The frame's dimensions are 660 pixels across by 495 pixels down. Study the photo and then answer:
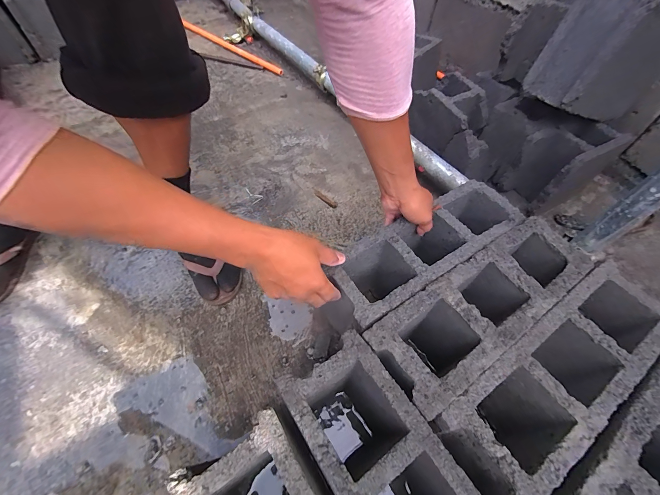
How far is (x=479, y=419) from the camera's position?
0.348 m

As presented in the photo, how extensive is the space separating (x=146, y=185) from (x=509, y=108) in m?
0.837

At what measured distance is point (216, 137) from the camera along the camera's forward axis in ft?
2.951

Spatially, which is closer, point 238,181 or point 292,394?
point 292,394

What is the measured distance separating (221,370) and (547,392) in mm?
492

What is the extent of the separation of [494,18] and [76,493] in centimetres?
153.0

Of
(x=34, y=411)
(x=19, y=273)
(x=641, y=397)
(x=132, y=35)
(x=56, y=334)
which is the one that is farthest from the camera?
(x=19, y=273)

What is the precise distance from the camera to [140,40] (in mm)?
331

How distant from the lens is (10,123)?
7.98 inches

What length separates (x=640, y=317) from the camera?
444mm

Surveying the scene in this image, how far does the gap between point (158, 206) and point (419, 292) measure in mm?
345

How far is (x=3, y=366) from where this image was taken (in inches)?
20.18

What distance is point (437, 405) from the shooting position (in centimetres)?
34.9

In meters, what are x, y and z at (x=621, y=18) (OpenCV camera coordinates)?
(0.513, -0.402, 0.517)

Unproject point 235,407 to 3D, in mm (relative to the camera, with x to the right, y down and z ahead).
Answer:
(-158, 268, 498)

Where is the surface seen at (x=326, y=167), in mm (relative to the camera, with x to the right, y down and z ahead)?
(-9, -228, 846)

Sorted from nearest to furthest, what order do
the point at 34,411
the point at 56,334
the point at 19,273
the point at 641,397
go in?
1. the point at 641,397
2. the point at 34,411
3. the point at 56,334
4. the point at 19,273

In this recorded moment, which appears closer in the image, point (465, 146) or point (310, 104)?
point (465, 146)

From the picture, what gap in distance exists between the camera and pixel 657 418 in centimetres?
35.3

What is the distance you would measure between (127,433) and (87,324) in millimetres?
223

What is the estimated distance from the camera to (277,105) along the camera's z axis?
1.009m

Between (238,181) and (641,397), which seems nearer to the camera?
(641,397)

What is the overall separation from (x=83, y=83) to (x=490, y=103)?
0.840 meters
